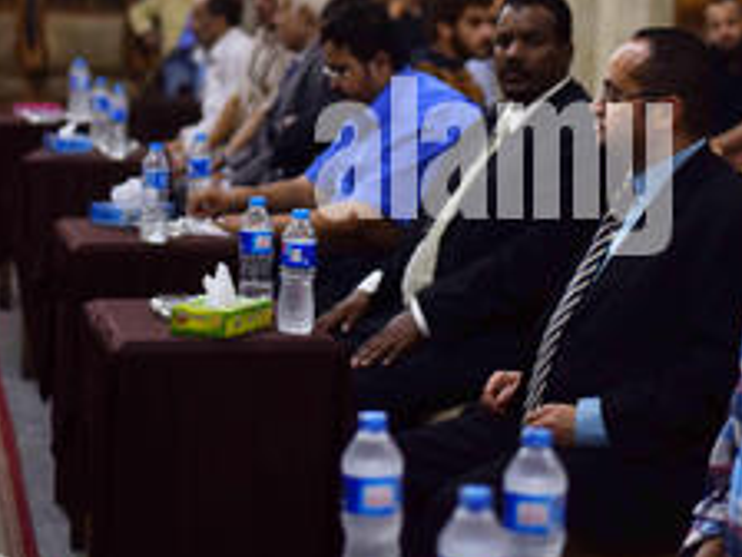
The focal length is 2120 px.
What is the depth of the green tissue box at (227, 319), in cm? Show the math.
Endpoints: (168, 316), (273, 318)
Physical size: about 21.2 cm
Size in the image = sqrt((273 - 168)^2 + (318 - 316)^2) = 105 px
Depth = focal length * physical size / size in the image = 2120 * 21.2 / 105 = 428.0 cm
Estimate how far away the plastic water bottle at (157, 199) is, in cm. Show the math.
Endpoints: (158, 143), (154, 243)
Physical size: about 27.4 cm
Size in the image = sqrt((158 - 154)^2 + (243 - 143)^2) = 100 px
Depth = focal length * physical size / size in the image = 2120 * 27.4 / 100 = 580.9 cm
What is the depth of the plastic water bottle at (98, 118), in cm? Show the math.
Endpoints: (101, 77), (100, 150)
Physical size: about 28.2 cm
Size in the image = sqrt((101 - 100)^2 + (150 - 77)^2) = 73 px
Depth = focal length * physical size / size in the image = 2120 * 28.2 / 73 = 819.0 cm
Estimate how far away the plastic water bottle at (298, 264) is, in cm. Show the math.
Endpoints: (298, 208), (294, 334)
Physical size: about 26.6 cm
Size in the image = sqrt((298 - 294)^2 + (334 - 208)^2) = 126 px
Depth = focal length * physical size / size in the image = 2120 * 26.6 / 126 = 447.6 cm
